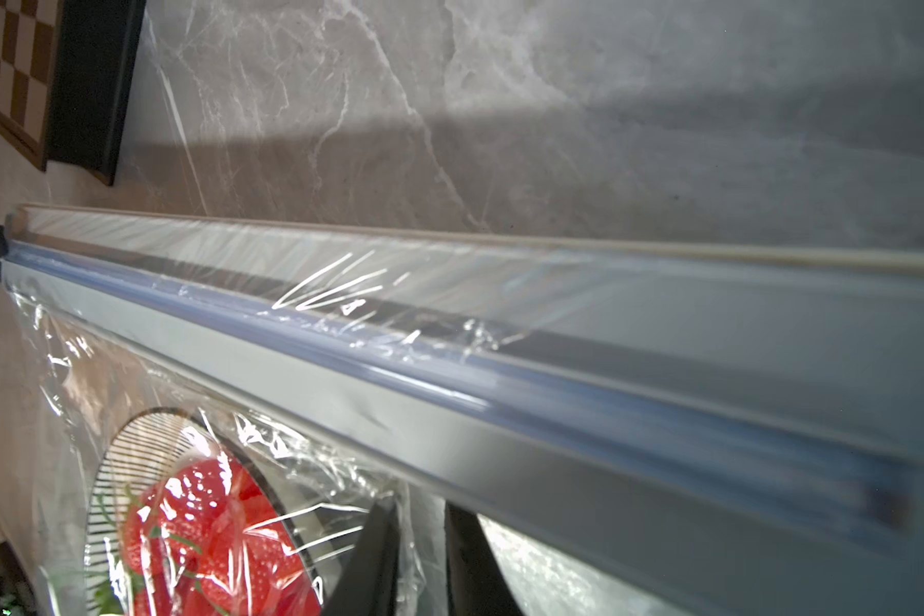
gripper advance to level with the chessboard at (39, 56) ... 22 centimeters
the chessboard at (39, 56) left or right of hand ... left
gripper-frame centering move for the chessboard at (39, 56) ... left 27 centimeters / up 12 centimeters
